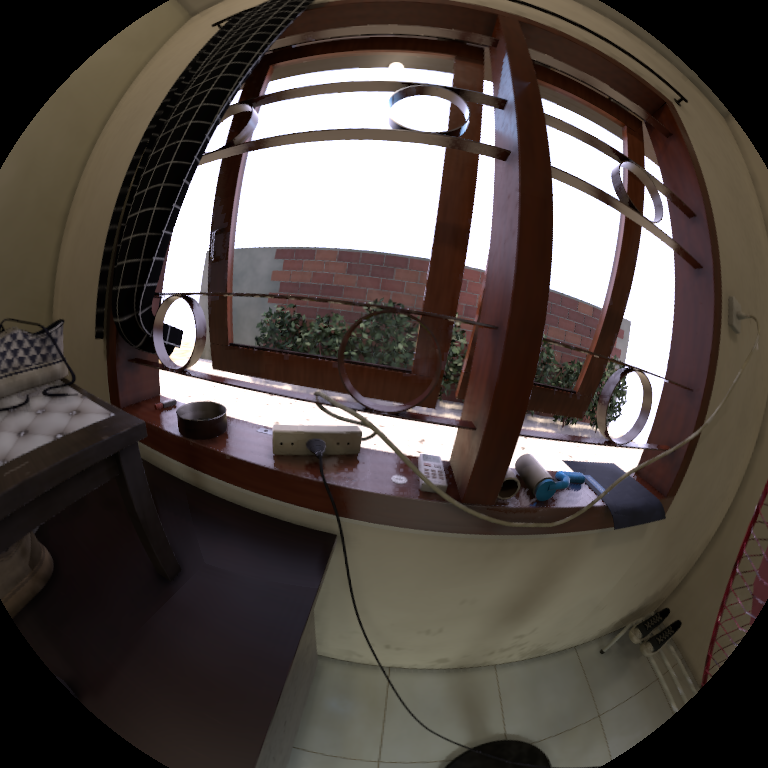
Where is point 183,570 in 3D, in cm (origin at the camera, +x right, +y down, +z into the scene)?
(-28.4, 26.4, 23.1)

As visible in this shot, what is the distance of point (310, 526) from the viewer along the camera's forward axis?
0.404m

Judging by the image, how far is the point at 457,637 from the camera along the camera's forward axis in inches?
18.40

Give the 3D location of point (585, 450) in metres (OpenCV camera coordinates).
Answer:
(2.729, 0.901, 2.792)

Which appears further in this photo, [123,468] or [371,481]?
[371,481]

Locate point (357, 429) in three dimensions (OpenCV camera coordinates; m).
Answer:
(-0.048, 0.082, 0.474)

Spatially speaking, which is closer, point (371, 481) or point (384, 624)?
point (371, 481)

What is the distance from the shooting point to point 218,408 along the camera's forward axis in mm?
486

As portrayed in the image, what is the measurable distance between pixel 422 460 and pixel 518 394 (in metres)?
0.211

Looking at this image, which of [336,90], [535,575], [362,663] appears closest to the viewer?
[336,90]

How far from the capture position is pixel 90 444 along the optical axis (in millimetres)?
122

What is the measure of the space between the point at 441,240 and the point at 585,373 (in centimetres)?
62.8

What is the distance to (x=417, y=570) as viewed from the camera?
1.339 ft

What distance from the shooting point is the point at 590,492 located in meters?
0.395

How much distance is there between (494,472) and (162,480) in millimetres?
628

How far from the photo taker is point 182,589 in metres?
0.202

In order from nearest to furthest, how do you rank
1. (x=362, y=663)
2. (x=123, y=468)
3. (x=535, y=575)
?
(x=123, y=468), (x=535, y=575), (x=362, y=663)

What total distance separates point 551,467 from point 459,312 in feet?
9.049

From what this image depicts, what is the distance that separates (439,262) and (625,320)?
585.2 cm

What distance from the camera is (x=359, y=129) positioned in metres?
0.289

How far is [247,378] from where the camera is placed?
384.0 centimetres

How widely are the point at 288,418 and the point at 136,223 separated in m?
2.519

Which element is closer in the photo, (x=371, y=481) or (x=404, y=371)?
(x=371, y=481)
